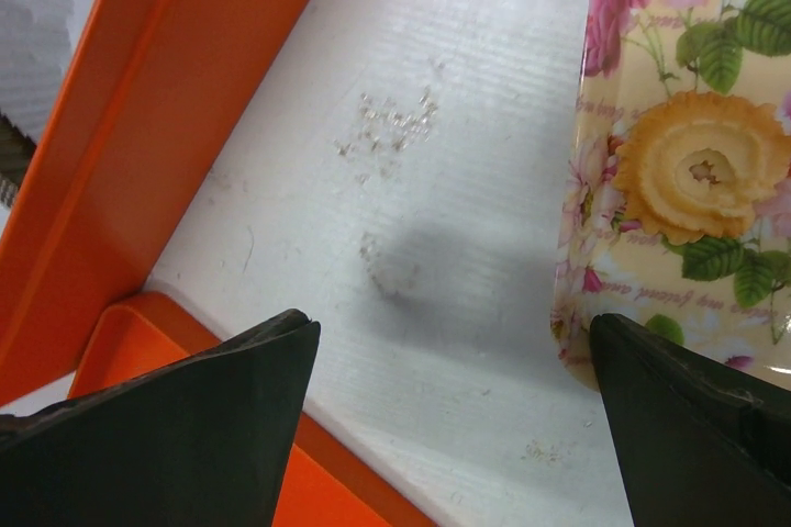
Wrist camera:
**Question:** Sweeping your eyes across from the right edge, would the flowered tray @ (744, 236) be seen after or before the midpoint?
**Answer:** Before

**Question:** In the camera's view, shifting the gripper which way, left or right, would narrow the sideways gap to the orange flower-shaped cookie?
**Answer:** Right

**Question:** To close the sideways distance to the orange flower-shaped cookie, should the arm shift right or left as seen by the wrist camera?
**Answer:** Right

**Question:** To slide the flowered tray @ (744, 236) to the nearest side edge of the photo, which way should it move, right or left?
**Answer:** Right

